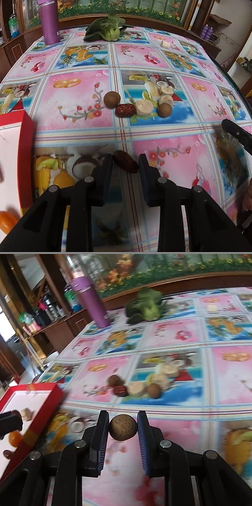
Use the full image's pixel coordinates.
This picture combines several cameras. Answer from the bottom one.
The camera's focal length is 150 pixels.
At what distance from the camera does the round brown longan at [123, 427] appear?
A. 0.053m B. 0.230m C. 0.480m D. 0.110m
D
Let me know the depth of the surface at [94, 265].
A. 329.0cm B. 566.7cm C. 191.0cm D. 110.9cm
D
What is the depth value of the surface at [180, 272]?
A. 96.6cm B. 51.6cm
A
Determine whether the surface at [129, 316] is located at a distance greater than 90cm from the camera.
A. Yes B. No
B
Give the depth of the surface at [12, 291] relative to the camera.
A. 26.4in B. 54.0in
B
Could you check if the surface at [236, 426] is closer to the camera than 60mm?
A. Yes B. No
B
